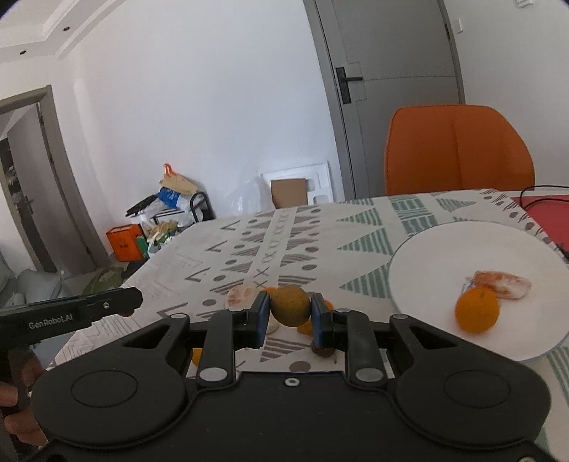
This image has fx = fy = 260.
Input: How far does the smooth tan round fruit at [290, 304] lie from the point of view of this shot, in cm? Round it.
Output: 12 cm
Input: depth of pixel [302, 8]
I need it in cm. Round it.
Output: 116 cm
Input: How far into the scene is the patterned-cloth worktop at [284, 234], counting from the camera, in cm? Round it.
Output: 43 cm
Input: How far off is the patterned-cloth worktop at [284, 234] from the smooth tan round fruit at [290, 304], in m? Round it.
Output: 0.31 m
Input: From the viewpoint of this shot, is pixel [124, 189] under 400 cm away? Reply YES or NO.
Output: YES
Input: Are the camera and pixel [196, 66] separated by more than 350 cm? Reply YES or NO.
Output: NO
